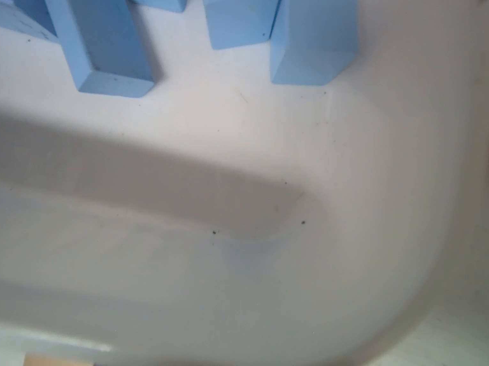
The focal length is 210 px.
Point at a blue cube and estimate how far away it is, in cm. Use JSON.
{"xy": [241, 7], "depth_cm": 8.7}
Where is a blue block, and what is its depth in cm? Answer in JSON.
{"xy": [88, 9], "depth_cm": 8.6}
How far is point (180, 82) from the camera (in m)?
0.110
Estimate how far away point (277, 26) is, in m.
0.097
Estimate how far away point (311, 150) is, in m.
0.112
